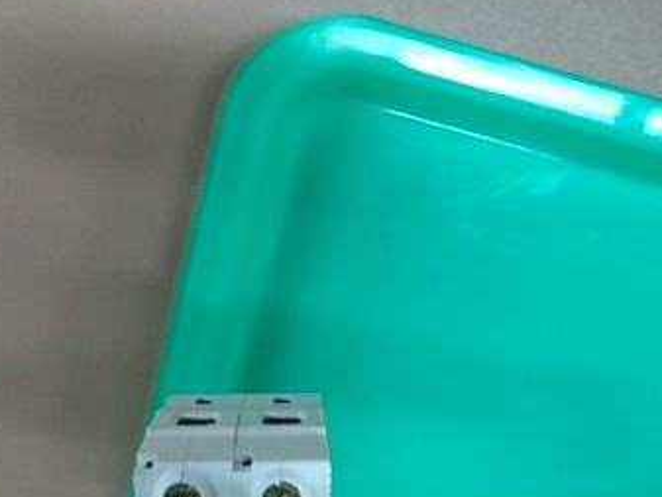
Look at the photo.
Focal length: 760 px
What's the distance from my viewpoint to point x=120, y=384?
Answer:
It's 0.272m away.
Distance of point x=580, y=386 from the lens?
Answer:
I'd estimate 0.272m.
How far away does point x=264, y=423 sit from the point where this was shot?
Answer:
0.158m, roughly.
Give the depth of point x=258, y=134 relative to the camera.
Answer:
0.231m or so.
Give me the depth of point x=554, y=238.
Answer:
Somewhere near 0.260m.
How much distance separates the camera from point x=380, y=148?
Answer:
About 0.253m from the camera.
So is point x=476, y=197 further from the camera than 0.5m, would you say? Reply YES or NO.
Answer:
NO
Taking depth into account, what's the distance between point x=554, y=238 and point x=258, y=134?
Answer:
The distance is about 0.106m.
